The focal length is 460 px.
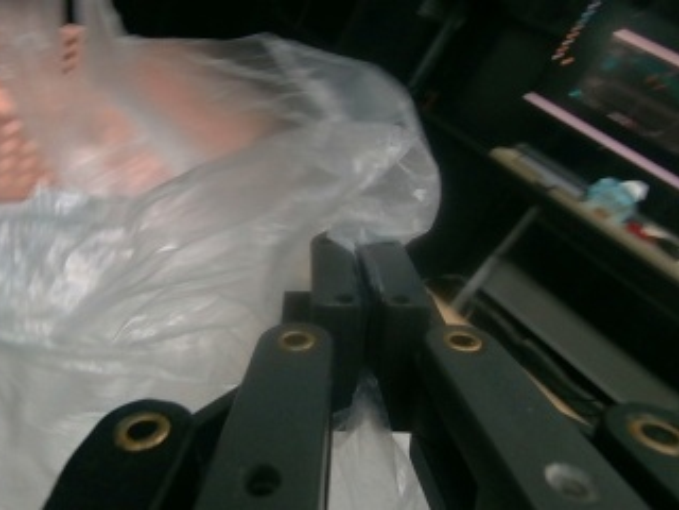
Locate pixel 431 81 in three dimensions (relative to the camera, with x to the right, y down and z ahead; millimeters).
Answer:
(414, -782, 2105)

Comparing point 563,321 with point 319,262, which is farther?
point 563,321

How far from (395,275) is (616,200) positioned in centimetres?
136.8

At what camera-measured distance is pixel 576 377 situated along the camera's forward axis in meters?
1.87

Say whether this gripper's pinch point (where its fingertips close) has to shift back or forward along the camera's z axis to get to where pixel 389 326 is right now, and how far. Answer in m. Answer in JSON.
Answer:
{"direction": "back", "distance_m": 0.033}

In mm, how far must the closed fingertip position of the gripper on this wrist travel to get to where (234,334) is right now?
50

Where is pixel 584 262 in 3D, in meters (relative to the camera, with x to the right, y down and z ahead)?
(0.818, 0.025, 1.581)

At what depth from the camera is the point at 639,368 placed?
1.54 m

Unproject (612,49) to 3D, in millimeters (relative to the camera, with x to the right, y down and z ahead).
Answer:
(831, -626, 1446)

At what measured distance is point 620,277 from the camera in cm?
152.3

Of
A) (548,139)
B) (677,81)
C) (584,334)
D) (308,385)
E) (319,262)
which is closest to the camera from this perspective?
(308,385)

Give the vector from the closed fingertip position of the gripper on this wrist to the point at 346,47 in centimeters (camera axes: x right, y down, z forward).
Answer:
(2.0, -69.4, 141.4)

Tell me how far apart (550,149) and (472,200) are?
37.2 centimetres

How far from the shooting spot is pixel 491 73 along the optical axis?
1993 millimetres

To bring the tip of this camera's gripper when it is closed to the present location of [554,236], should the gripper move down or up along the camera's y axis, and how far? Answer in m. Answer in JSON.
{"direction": "up", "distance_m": 0.070}

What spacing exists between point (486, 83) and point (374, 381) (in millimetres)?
2160

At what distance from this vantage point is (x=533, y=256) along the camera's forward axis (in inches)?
65.74

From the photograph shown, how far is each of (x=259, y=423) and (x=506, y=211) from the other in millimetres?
1773

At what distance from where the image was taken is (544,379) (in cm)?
193.9

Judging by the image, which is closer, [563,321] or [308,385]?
[308,385]

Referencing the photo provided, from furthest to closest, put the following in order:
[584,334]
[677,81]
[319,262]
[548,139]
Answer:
[548,139] > [584,334] > [677,81] > [319,262]

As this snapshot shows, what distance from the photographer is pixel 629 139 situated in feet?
4.76

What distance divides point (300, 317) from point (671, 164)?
5.451ft

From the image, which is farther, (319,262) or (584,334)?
(584,334)

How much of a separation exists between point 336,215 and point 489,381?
79 mm

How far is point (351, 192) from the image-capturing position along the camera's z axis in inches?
5.48

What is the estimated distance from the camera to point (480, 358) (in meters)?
0.07
